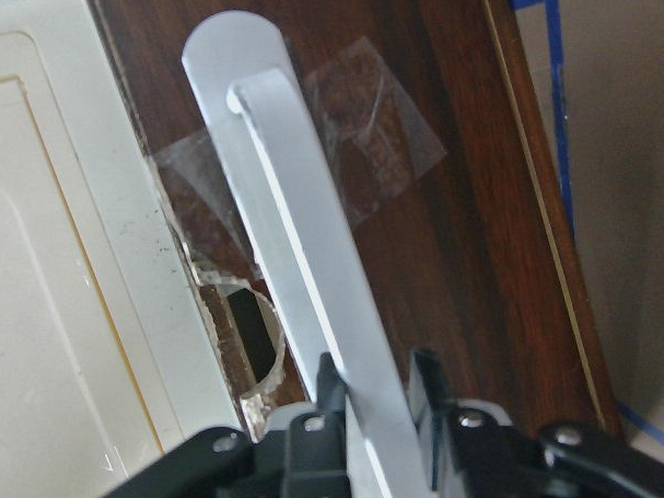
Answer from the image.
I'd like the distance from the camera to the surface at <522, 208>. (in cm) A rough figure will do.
Roughly 28cm
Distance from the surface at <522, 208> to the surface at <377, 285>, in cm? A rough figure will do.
Roughly 9cm
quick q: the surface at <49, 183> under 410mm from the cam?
Yes
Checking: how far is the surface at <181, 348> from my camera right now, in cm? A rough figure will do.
Roughly 28cm
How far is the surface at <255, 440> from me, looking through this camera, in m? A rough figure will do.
Roughly 0.28m
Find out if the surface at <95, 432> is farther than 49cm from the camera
No
